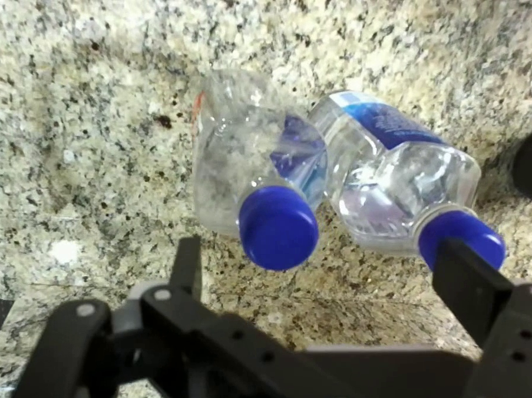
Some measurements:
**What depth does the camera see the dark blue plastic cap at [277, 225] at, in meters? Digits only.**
0.16

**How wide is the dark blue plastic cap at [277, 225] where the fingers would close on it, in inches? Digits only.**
1

